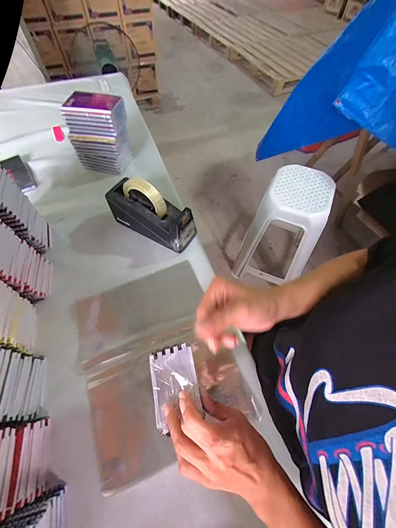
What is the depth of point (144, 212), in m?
0.49
